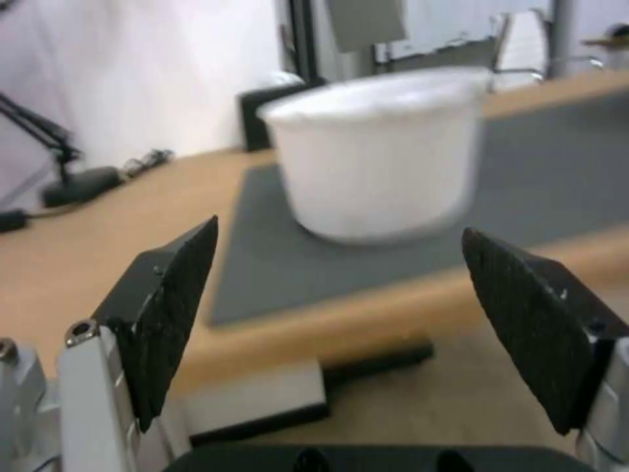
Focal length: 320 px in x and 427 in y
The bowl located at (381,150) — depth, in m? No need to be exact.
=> 0.25 m.
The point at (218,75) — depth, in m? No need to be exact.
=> 0.78 m.
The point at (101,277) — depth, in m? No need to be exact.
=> 0.34 m.
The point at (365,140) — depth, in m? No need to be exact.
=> 0.24 m.
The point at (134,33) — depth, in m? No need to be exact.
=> 0.74 m.
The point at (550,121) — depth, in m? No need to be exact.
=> 0.51 m.
